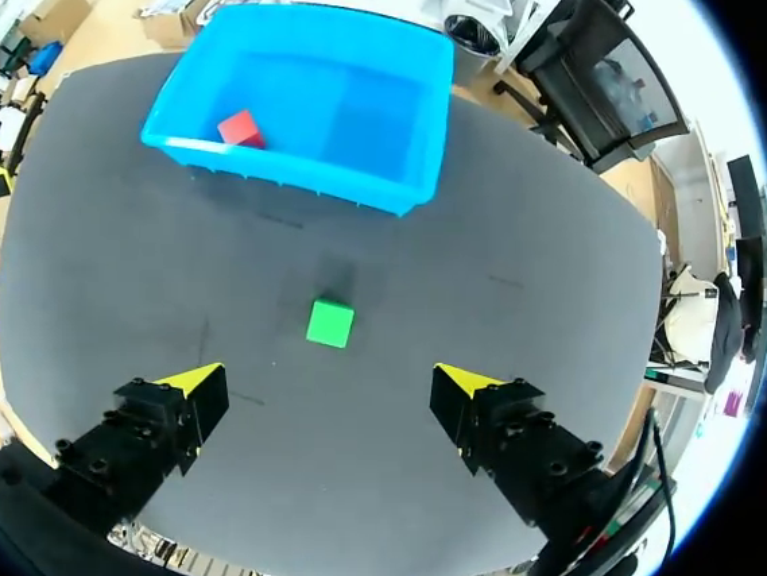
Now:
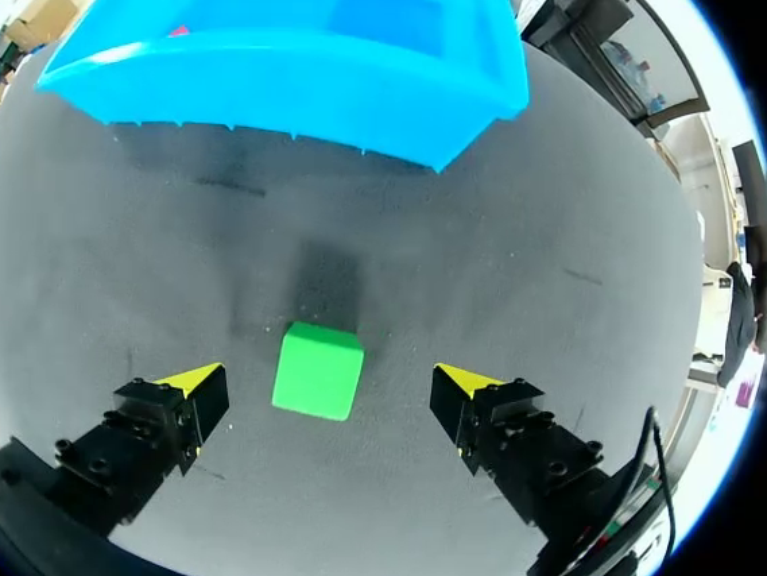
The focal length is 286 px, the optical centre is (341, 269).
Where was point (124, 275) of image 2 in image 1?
[207, 271]
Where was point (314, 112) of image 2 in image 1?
[332, 186]
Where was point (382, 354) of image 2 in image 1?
[365, 319]
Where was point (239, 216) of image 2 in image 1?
[287, 239]
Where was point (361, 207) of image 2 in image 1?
[356, 236]
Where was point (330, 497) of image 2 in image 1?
[333, 417]
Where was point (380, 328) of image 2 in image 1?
[365, 304]
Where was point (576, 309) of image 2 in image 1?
[498, 301]
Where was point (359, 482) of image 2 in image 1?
[351, 405]
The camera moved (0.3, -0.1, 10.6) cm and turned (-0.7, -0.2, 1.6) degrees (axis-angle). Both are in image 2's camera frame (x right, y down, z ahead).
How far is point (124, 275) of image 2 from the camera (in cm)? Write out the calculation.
In image 1: (207, 271)
Lens distortion: too large to triangulate
Depth by eye ≈ 12.4 cm
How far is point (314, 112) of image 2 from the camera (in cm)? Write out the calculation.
In image 1: (332, 186)
Lens distortion: too large to triangulate
Depth by eye ≈ 10.2 cm
